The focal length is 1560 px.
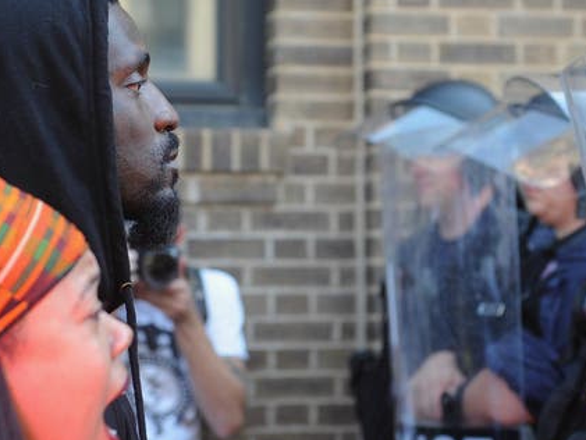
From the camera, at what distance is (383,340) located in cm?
479

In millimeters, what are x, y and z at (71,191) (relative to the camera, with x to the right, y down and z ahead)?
(-306, -40, 2160)

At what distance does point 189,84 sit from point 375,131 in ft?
2.99

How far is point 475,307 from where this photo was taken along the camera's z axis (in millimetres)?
4335

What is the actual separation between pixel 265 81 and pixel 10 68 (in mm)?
3181

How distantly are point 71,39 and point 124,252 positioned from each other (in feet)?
1.02

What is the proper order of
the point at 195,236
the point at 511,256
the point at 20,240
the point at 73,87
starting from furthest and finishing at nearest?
the point at 195,236 > the point at 511,256 > the point at 73,87 > the point at 20,240

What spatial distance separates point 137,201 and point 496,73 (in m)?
3.09

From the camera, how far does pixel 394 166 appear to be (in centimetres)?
474

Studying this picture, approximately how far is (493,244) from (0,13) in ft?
7.68

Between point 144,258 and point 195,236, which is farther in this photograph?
point 195,236

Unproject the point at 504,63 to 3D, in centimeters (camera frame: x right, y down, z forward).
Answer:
(71, -53, 528)

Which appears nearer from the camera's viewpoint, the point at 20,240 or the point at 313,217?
the point at 20,240

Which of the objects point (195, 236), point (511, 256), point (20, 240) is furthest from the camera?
point (195, 236)

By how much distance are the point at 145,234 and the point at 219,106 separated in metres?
2.94

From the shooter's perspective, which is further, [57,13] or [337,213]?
[337,213]

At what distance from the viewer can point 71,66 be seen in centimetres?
222

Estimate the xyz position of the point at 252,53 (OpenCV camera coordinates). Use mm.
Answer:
(-139, -570, 5380)

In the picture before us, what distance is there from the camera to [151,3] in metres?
5.38

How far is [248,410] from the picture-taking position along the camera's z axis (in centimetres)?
513

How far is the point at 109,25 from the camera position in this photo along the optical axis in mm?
2328

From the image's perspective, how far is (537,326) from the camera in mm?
4259

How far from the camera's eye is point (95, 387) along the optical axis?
5.13ft
